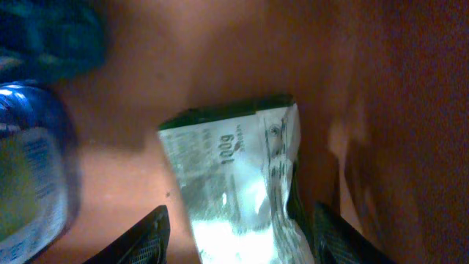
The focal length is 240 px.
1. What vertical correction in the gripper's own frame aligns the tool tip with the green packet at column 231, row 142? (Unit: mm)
31 mm up
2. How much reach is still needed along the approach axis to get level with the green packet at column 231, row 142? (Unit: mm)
6 mm
